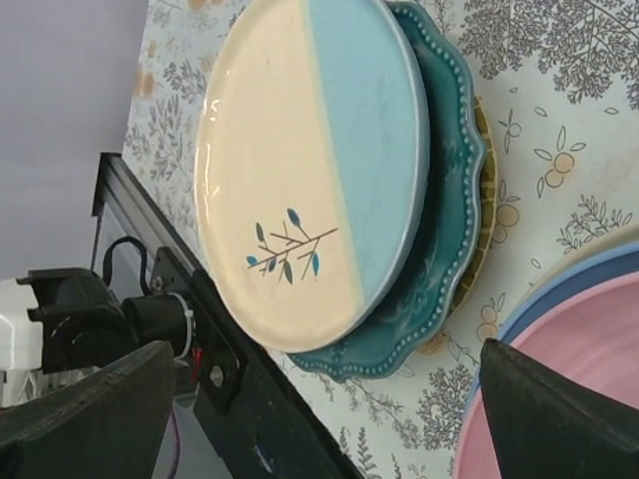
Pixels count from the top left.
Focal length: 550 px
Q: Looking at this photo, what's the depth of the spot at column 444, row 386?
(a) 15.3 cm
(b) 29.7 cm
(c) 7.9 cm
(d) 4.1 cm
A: (b) 29.7 cm
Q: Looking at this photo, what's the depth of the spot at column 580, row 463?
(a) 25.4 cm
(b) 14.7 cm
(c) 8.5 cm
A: (c) 8.5 cm
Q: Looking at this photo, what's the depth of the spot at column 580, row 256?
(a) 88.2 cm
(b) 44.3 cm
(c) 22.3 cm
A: (c) 22.3 cm
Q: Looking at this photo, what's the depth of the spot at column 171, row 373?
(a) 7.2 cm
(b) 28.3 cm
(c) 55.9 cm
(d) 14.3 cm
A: (d) 14.3 cm
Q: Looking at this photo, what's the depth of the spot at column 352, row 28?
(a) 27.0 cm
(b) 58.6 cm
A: (a) 27.0 cm
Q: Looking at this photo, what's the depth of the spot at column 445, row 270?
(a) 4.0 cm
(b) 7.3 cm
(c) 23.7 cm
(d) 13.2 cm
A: (c) 23.7 cm
